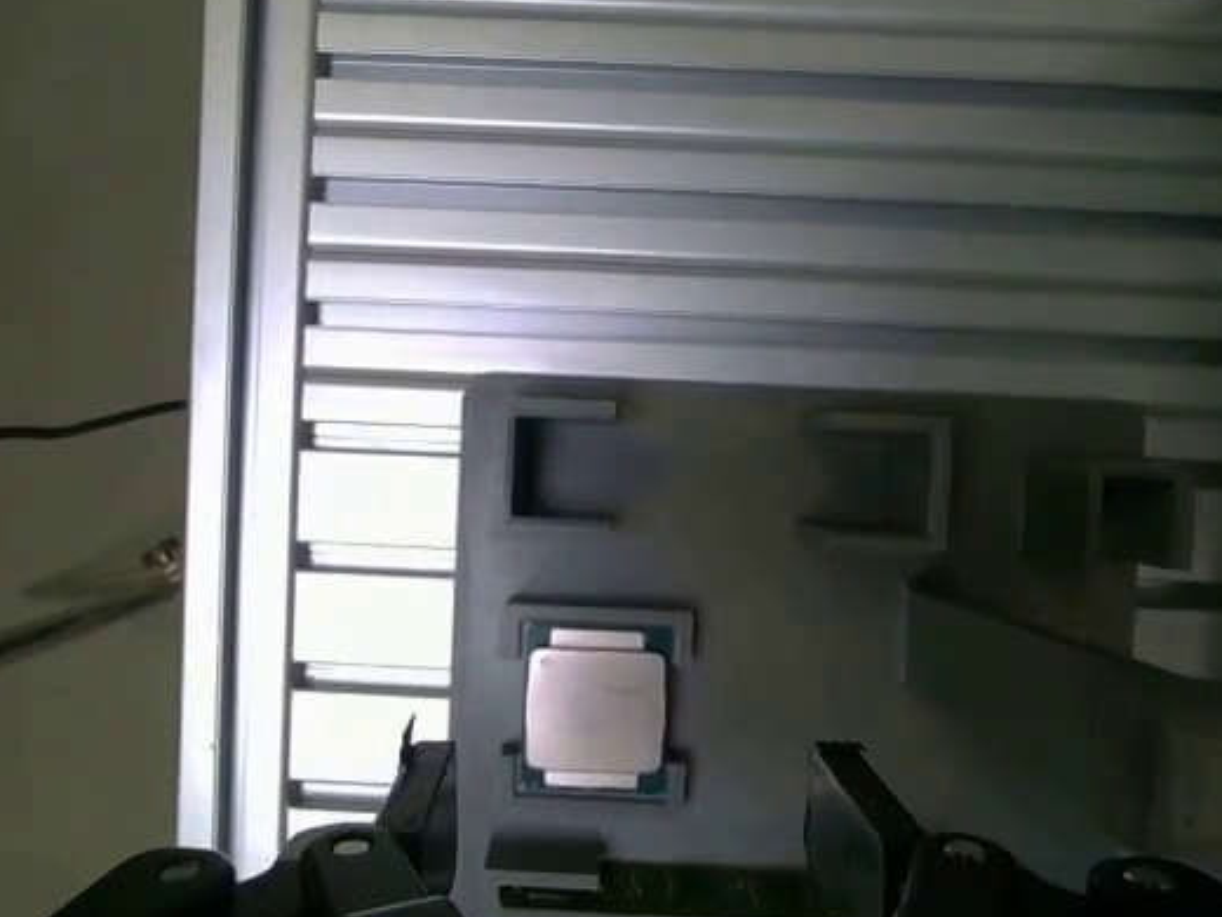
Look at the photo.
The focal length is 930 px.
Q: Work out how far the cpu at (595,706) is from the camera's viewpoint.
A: 0.283 m
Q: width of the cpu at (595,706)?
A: 0.043 m
